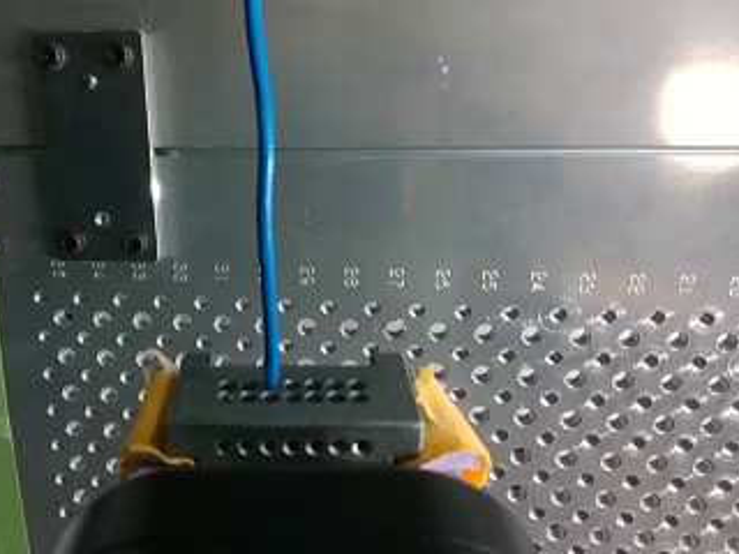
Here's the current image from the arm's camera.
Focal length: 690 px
> how long is the black bolted plate
0.097 m.
